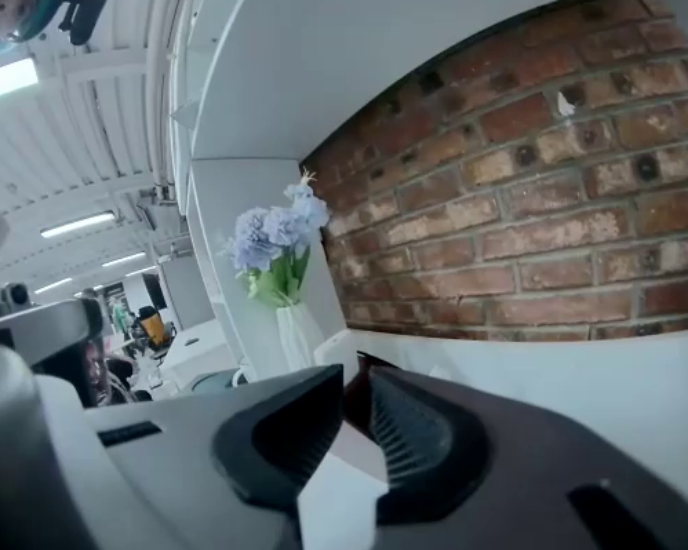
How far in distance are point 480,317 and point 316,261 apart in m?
0.343

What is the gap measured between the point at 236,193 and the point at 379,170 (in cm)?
28.0

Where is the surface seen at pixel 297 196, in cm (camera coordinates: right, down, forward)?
(-5.6, -9.3, 23.5)

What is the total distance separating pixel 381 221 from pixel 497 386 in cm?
37.6

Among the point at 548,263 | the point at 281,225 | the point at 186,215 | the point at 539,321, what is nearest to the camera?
the point at 281,225

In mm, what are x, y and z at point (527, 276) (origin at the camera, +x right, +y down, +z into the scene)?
(280, 5, 254)

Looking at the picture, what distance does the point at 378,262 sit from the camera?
1.532ft

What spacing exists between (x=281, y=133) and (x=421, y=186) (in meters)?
0.267

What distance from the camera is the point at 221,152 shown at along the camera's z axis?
309mm

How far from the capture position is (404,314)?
0.456 metres

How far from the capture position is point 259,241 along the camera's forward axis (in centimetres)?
25.0

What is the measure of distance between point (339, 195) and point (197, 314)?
2.390 meters

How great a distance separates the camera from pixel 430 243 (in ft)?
1.183

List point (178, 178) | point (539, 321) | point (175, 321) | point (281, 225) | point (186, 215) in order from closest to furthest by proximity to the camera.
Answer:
point (281, 225) → point (539, 321) → point (178, 178) → point (186, 215) → point (175, 321)

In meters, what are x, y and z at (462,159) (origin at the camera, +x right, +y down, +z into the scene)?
(0.186, -0.183, 0.272)

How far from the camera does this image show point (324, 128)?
0.342 m

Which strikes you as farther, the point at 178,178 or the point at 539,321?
the point at 178,178

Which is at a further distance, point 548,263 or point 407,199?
point 407,199

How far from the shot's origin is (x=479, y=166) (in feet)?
0.846

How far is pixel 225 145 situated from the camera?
0.295 m

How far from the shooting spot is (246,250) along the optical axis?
24.9cm

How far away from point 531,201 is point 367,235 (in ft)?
1.064

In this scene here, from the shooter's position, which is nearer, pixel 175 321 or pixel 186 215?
pixel 186 215
